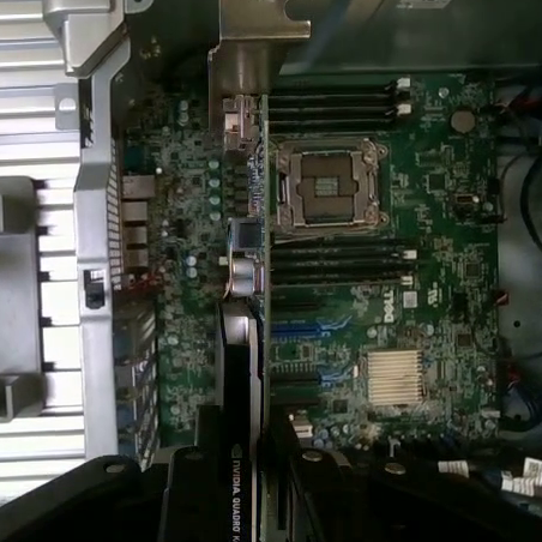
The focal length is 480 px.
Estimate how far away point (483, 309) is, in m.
0.392
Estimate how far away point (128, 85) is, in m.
0.288
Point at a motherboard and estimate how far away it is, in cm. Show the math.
Location: (378, 211)
Edges: (153, 274), (495, 255)
Size in pixels = sqrt((495 - 153)**2 + (274 - 255)**2) = 343 px
Actual size ~ 28.4 cm
Depth = focal length * actual size / size in pixels = 480 * 28.4 / 343 = 39.7 cm
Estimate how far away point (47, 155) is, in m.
0.402
